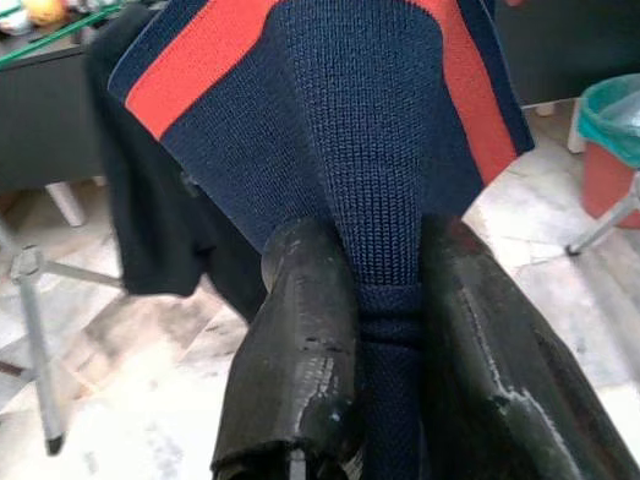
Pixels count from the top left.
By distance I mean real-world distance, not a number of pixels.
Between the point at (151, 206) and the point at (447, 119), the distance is 20.4 in.
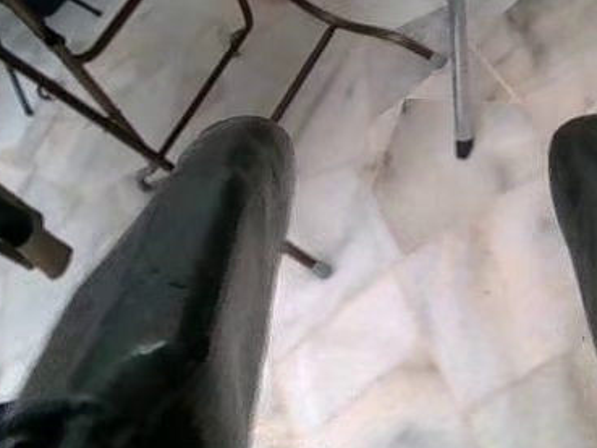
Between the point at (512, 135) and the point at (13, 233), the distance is 29.5 in.
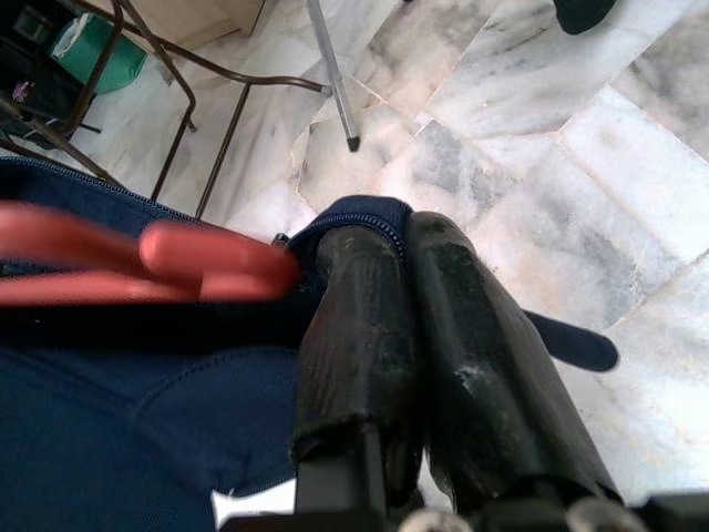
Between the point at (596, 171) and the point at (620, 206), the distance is 2.9 in.
